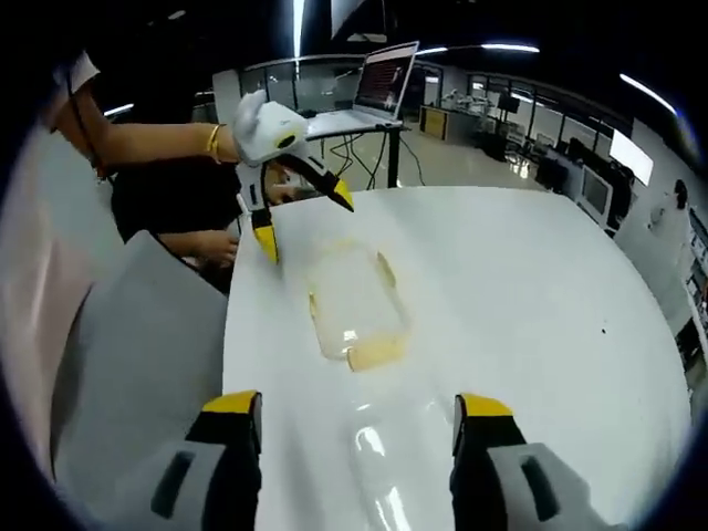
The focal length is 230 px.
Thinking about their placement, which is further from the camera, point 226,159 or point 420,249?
point 420,249

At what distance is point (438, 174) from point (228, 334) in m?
2.79

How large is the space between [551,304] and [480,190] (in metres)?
0.40

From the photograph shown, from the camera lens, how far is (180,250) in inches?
19.72

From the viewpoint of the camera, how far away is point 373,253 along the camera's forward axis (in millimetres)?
359

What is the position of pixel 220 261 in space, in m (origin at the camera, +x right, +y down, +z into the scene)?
(-0.375, -0.058, 0.569)

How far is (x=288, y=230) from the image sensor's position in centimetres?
40.8

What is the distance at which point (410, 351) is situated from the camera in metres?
0.25

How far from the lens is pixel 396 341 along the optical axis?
256 mm

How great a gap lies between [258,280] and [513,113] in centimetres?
527.4

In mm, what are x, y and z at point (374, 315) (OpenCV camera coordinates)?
(23, 41, 280)

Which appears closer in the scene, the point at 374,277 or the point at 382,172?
the point at 374,277

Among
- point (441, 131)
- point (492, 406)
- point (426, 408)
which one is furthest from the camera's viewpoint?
point (441, 131)

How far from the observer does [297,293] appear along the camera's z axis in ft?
1.00

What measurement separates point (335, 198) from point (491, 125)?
4945mm

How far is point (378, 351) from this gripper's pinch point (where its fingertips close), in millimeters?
123

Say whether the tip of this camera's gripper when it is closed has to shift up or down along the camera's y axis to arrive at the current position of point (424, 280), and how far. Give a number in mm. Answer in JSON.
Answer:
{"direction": "up", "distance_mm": 58}

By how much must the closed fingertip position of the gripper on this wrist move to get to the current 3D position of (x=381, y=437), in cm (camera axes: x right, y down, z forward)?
(1.3, 9.1, 5.6)

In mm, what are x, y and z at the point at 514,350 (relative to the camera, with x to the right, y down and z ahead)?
(202, 86, 236)

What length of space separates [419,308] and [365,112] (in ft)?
2.03

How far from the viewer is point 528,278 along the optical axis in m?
0.32

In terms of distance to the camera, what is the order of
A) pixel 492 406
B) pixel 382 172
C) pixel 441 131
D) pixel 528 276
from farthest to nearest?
1. pixel 441 131
2. pixel 382 172
3. pixel 528 276
4. pixel 492 406

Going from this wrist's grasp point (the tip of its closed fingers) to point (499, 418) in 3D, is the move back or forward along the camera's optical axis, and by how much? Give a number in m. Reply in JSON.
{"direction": "back", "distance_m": 0.059}

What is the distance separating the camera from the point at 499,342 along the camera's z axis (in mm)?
246

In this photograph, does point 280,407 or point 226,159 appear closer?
point 280,407

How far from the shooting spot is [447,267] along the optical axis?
0.34 meters

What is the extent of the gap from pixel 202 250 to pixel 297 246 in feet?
1.16
